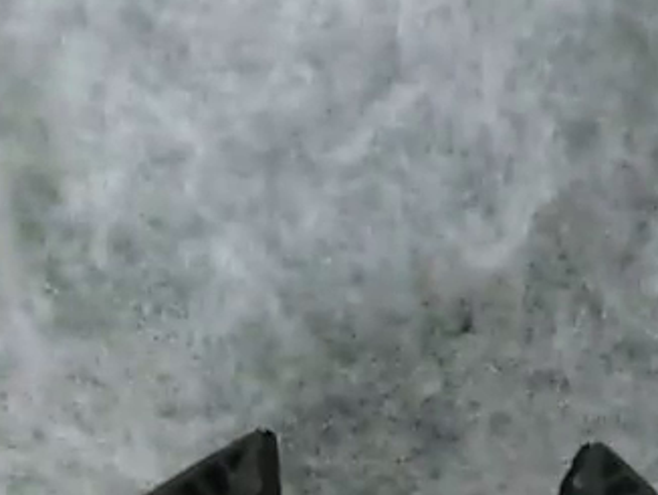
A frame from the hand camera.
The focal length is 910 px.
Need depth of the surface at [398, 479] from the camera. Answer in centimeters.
Approximately 14.1 centimeters.

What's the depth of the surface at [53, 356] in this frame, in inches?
The camera is 5.4 inches from the surface at [53, 356].

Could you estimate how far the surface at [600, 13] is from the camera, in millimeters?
Roughly 144 millimeters from the viewpoint.

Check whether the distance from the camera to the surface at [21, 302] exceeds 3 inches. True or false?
true

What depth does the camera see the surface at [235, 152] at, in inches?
5.5 inches or so.

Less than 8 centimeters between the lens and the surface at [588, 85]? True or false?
false

